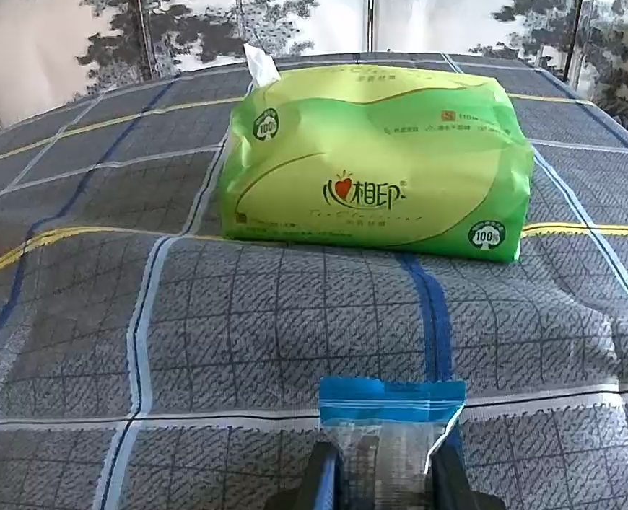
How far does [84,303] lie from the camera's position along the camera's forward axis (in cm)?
17.6

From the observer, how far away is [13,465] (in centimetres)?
12.3

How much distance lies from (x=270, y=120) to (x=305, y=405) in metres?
0.12

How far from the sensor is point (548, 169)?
256mm

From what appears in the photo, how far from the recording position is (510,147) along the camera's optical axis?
0.16 metres

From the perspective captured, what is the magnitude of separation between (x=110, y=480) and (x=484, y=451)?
11.9 cm

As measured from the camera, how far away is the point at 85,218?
251 mm

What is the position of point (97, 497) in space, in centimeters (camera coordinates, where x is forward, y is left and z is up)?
(11.3, 7.2, -7.1)

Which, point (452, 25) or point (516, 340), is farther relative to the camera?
point (452, 25)

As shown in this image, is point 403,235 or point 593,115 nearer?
point 403,235

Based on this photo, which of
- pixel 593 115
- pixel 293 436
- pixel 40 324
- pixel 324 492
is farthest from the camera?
pixel 593 115

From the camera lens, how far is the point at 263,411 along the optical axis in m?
0.14

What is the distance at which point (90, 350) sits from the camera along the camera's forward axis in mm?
156

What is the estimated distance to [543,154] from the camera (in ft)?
0.90

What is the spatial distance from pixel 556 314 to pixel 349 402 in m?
0.08

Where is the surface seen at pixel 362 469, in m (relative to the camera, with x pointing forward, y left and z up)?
(0.097, -0.011, -0.051)

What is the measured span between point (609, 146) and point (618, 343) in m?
0.23

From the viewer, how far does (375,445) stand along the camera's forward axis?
100mm

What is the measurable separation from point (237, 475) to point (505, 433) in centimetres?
8.3

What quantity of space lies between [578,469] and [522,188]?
106mm

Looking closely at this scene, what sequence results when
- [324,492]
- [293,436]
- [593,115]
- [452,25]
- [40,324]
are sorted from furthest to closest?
[452,25], [593,115], [40,324], [293,436], [324,492]

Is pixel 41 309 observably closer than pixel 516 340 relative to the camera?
No

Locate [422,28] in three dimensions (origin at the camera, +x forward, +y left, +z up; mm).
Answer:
(925, -227, 543)
